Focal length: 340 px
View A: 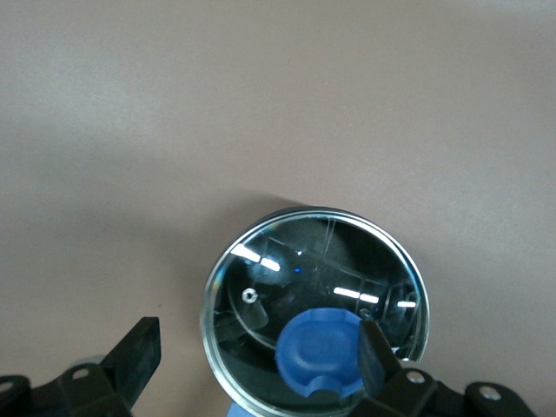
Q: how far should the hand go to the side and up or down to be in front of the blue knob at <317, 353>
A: Right: 3.3 centimeters; down: 2.8 centimeters
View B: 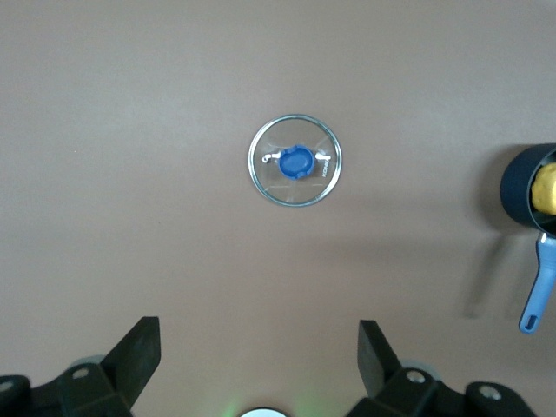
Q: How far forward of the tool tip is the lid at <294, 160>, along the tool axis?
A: Approx. 42.5 centimeters
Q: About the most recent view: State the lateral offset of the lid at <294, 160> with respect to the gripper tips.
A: Right: 3.4 centimeters
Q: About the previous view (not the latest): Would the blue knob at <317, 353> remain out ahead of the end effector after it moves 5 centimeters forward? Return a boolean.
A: False
